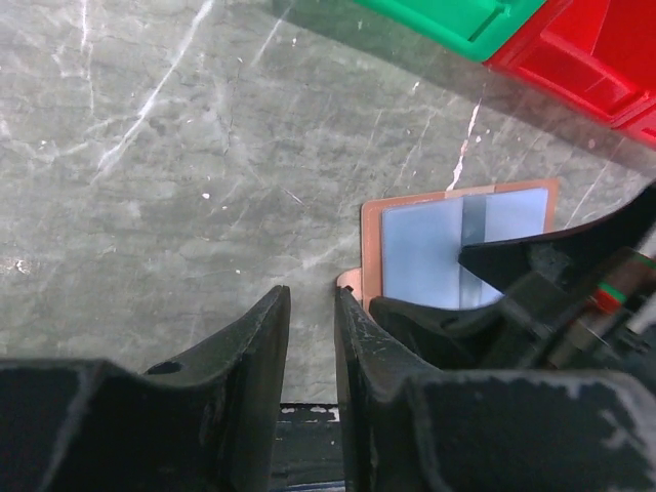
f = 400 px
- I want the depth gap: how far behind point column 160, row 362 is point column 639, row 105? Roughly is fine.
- Around 17 centimetres, I think.
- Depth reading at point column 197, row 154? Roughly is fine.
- Roughly 20 centimetres from the viewpoint.
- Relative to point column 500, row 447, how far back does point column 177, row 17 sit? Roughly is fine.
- That's about 14 centimetres.
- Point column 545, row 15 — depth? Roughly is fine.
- 19 centimetres.
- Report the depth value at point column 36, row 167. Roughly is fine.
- Close to 17 centimetres.
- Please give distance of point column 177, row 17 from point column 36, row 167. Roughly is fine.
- It's about 9 centimetres.
